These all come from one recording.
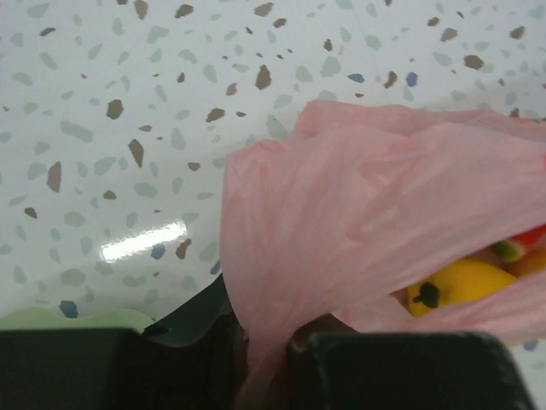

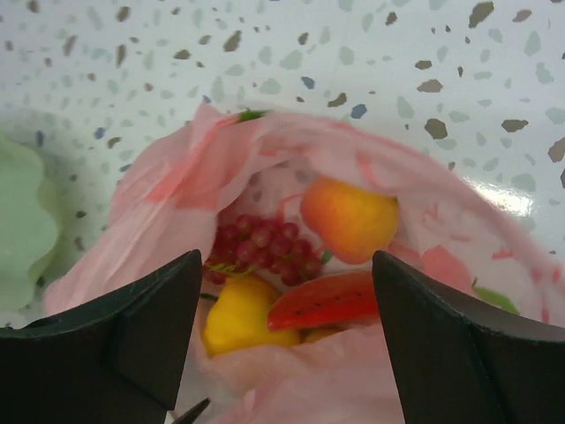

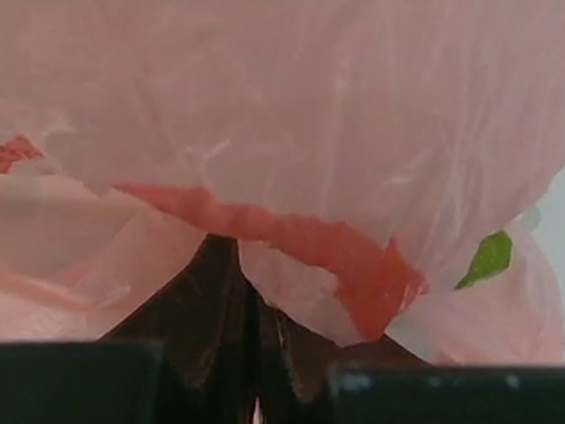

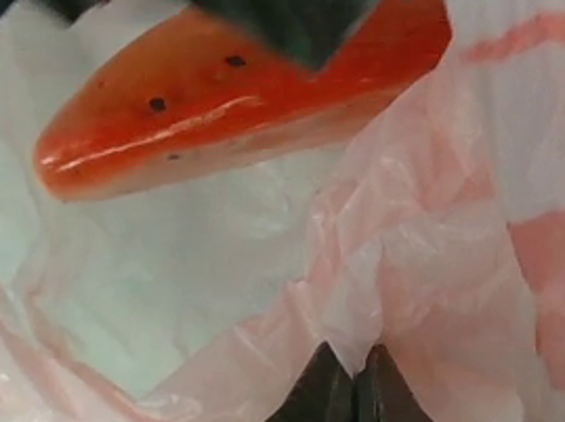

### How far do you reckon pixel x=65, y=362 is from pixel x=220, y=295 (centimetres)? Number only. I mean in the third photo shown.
6.4

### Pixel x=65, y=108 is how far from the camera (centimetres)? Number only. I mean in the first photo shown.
29.8

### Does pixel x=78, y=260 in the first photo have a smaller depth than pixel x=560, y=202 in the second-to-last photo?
no

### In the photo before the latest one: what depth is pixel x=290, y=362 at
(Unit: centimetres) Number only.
7.5

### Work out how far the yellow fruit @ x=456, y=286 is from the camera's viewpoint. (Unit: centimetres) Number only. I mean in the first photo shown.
25.2

